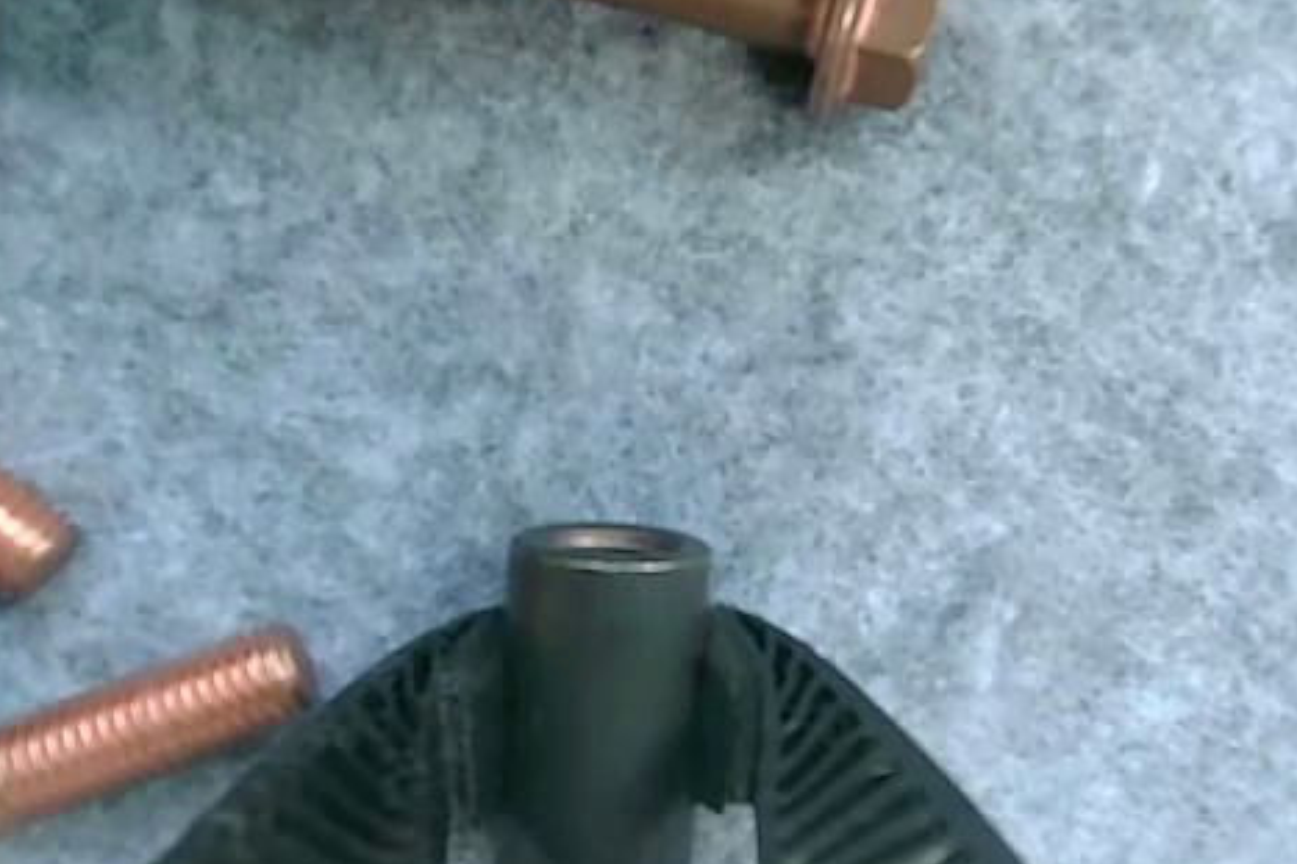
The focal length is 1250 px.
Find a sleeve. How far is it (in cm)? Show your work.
Pixel: (606, 584)
Opposite edges: (506, 728), (691, 741)
Apparent span = √((691 − 506)² + (741 − 728)²) = 185 px
True span ≈ 1.7 cm
Distance from the camera = focal length × true span ÷ apparent span = 1250 × 1.7 ÷ 185 = 11.5 cm
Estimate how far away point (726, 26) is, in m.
0.135
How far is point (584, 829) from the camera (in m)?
0.113
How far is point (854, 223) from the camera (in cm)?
14.3
